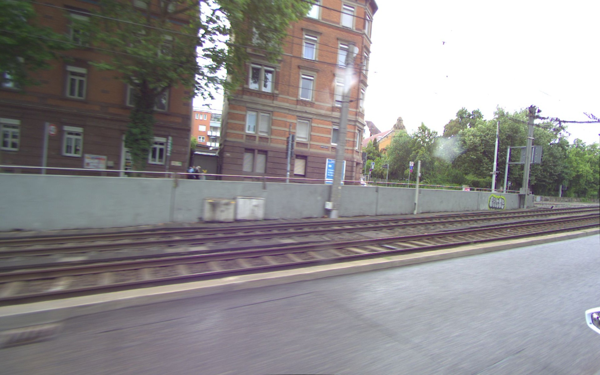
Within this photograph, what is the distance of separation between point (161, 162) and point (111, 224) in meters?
13.8

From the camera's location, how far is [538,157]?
48.3m

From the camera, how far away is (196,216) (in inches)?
453

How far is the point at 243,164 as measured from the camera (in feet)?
81.8

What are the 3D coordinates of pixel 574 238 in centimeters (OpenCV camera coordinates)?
(903, 157, 1021)

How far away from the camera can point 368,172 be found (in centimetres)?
6551

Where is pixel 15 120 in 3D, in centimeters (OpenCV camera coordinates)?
(-1857, -432, 1990)

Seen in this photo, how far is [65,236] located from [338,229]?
8.02 metres

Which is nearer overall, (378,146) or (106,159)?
(106,159)

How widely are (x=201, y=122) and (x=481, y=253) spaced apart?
3138 inches

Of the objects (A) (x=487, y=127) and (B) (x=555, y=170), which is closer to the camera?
(A) (x=487, y=127)

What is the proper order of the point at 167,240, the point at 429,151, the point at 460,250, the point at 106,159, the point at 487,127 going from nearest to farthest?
1. the point at 460,250
2. the point at 167,240
3. the point at 106,159
4. the point at 487,127
5. the point at 429,151

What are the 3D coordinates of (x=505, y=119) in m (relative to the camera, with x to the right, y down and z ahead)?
(30.63, -10.21, 46.32)

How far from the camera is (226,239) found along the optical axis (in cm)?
865

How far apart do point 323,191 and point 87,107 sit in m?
17.8

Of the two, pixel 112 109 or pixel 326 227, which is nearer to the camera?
pixel 326 227

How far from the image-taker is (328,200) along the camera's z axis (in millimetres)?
13989

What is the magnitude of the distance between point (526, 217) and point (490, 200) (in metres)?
7.13

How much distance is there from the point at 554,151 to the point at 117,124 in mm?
63025

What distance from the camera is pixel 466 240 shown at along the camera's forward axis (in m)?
9.37

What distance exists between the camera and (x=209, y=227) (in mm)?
10606

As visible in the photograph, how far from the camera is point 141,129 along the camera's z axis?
17779mm

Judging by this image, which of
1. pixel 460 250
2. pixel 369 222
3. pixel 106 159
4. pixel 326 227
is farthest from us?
pixel 106 159
